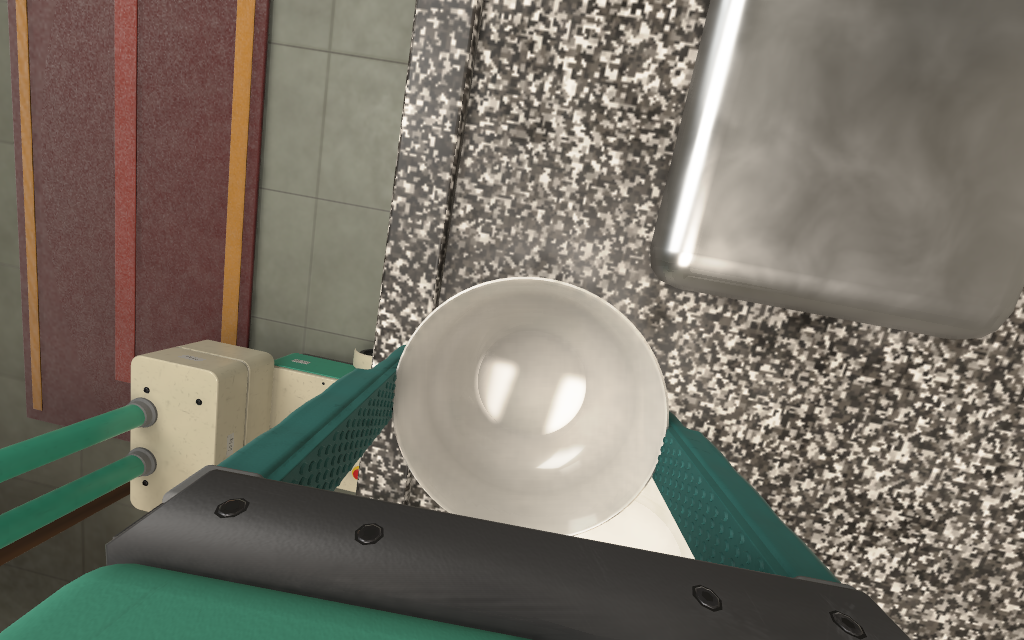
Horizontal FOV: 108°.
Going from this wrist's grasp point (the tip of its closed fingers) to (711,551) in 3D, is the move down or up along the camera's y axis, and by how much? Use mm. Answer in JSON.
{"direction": "down", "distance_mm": 32}

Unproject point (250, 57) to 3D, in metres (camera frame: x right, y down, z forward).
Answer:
(-0.828, -0.831, 1.182)

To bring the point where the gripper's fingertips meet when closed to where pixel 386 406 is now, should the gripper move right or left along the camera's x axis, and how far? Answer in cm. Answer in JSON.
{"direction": "left", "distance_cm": 6.0}

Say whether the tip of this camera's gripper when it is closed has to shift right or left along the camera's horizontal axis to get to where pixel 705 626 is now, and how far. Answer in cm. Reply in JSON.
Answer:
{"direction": "right", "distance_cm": 2.3}

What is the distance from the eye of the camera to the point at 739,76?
0.255 m

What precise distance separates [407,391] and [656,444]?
0.372 ft

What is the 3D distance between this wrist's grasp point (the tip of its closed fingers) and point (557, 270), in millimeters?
132

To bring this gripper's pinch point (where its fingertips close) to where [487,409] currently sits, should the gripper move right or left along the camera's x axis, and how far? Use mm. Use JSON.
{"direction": "left", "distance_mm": 20}

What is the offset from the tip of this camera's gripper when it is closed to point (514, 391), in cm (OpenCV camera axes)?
(-0.5, 0.3, 0.0)

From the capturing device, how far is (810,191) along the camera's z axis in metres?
0.262

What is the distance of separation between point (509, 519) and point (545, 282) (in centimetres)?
11.5

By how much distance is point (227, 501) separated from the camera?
0.065m

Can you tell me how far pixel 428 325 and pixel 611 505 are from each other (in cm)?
11.4

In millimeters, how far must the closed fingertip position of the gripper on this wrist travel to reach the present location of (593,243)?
150

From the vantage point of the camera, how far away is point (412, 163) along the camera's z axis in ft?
0.969

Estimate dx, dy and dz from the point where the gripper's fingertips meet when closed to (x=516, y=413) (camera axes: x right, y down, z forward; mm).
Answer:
(-4, 15, 2)

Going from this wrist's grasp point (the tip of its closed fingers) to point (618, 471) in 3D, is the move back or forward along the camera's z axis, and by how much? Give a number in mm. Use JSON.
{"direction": "back", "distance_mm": 29}

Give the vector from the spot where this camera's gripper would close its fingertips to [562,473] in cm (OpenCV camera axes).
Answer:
(2.0, 4.4, -0.8)

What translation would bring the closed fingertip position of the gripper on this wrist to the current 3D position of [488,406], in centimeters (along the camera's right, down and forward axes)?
(-2.0, 1.2, 0.3)

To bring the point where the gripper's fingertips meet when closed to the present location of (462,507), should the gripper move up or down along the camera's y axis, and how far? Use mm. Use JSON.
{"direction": "down", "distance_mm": 52}
